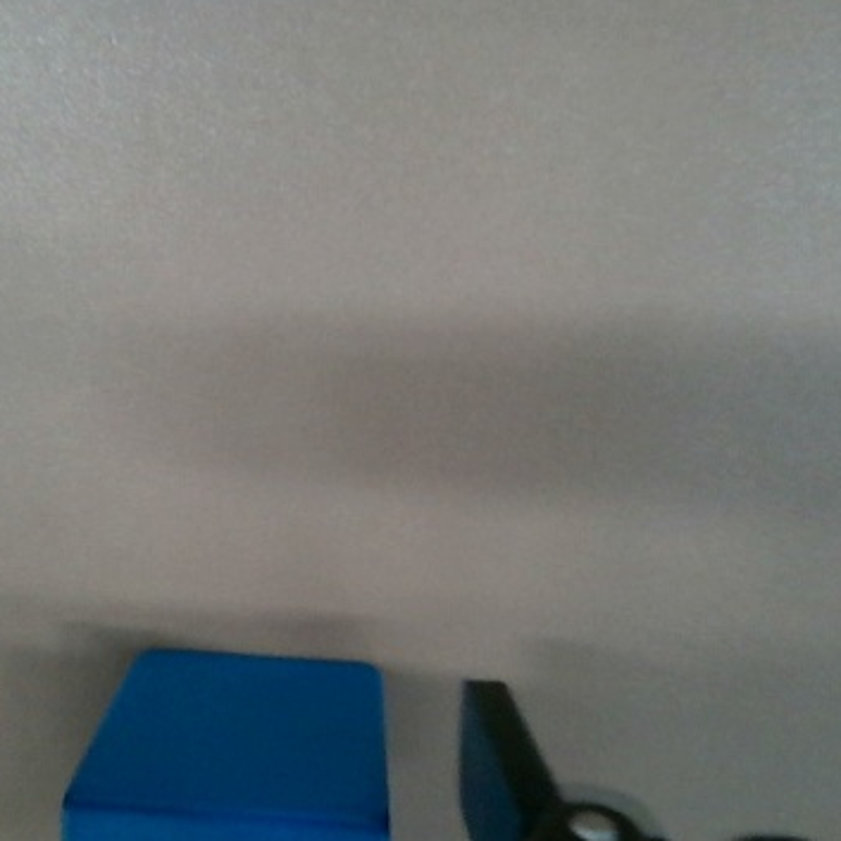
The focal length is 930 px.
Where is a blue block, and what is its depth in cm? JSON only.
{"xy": [222, 789], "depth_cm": 14.5}
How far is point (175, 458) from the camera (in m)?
0.186
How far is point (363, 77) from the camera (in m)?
0.172
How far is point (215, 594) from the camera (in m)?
0.191
